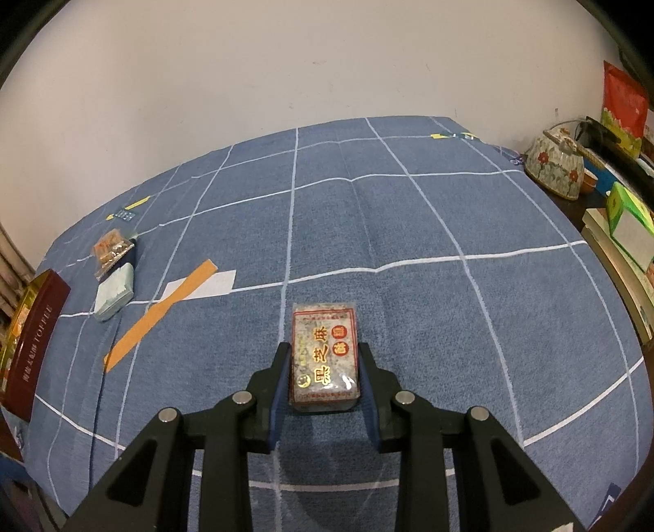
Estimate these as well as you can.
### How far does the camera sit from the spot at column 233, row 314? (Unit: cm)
16.0

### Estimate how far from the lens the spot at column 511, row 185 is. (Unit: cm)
20.3

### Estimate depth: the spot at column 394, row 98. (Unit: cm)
35.2

